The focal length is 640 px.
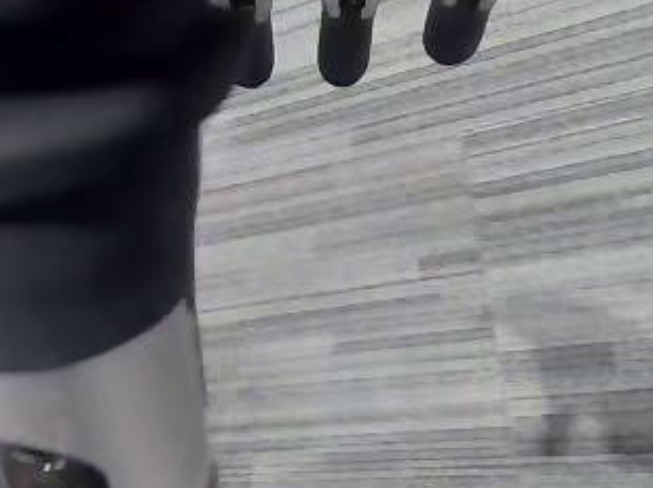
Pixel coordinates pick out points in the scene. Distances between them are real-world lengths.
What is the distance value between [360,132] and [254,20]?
0.552 meters

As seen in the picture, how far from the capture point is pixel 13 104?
0.151 feet

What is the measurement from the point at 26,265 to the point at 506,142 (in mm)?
598

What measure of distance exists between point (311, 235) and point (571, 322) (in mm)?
251

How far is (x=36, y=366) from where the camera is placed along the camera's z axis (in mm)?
57

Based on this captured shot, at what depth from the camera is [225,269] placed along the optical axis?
68.6 cm

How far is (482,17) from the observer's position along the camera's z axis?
0.500 feet

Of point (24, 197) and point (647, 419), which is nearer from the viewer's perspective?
point (24, 197)

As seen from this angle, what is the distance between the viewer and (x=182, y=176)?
0.186 ft

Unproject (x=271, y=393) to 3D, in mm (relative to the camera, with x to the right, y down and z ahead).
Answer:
(-57, 152, 648)

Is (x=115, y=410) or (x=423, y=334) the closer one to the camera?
(x=115, y=410)

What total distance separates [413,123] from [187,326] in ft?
1.965

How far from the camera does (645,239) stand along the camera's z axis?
56.2 cm

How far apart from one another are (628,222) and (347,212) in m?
0.245

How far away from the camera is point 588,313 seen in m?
0.568

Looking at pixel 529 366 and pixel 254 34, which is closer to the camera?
pixel 254 34

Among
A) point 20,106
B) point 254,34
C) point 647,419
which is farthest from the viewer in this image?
point 647,419

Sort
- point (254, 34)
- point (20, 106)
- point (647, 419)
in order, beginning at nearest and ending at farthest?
1. point (20, 106)
2. point (254, 34)
3. point (647, 419)

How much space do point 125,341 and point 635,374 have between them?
0.566 metres

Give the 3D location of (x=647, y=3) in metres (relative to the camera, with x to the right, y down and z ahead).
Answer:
(0.277, -0.211, 0.591)

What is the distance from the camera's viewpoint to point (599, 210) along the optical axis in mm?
577

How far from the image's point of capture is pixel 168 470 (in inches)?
2.78

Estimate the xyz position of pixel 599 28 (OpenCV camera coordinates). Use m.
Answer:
(0.241, -0.193, 0.601)
